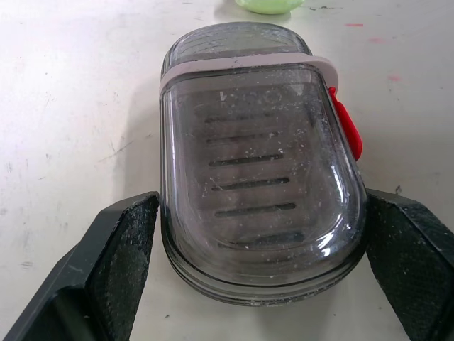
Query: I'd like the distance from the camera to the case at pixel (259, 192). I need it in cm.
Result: roughly 8.6 cm
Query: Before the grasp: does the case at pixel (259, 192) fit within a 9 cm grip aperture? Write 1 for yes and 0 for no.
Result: 1
